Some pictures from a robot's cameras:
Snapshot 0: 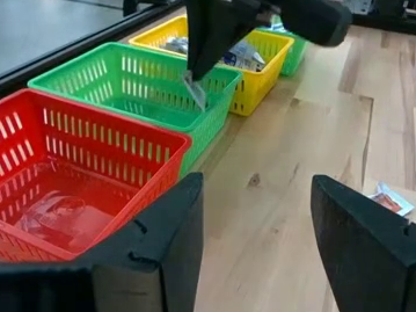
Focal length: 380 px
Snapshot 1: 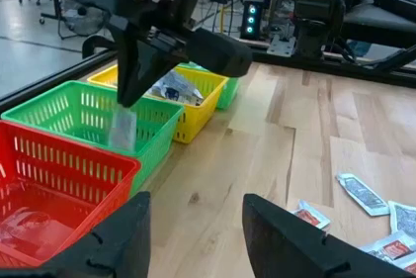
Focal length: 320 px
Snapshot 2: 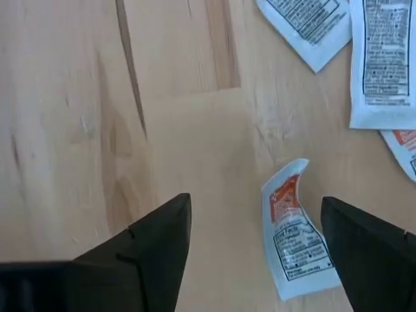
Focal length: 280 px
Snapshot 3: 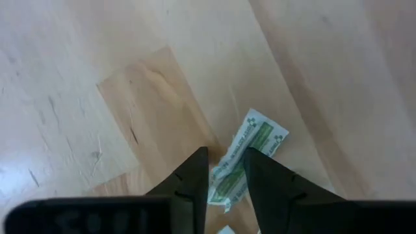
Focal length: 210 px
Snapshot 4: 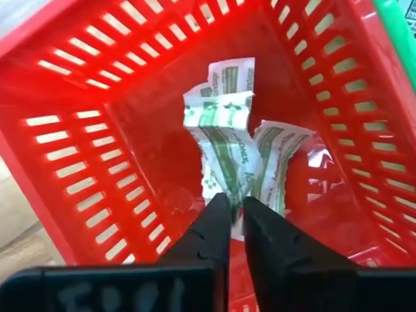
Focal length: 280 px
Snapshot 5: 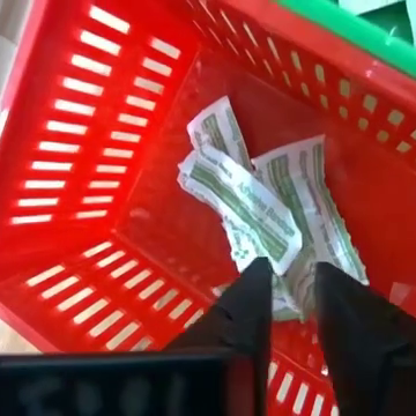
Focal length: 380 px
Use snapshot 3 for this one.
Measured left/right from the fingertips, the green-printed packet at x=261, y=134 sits 1.4 cm right.
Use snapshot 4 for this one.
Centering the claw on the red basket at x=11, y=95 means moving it 7.9 cm left and 4.3 cm up.
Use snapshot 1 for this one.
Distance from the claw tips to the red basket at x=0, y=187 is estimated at 27.4 cm.
